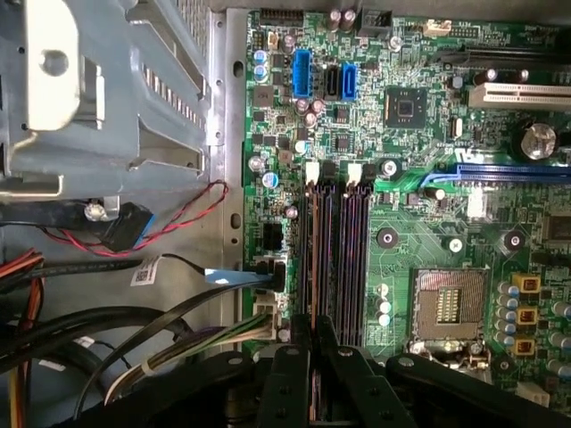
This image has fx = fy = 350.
Width-wise, the empty processor socket @ (451, 304) comes in at 41mm.
The camera sees the empty processor socket @ (451, 304) at a depth of 202mm.
As the crow flies, the empty processor socket @ (451, 304) to the metal drive cage @ (108, 99) is 200mm.
